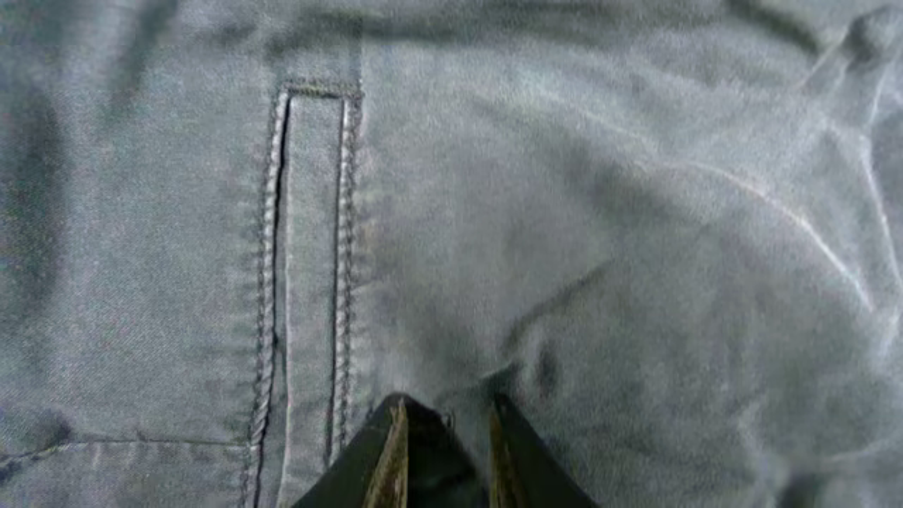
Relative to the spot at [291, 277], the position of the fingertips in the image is lower.
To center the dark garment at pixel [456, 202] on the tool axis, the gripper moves 0.1 inches right and 1.5 inches up.
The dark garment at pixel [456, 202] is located 1.8 inches from the end effector's fingertips.
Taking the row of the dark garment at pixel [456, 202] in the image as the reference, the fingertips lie below it.
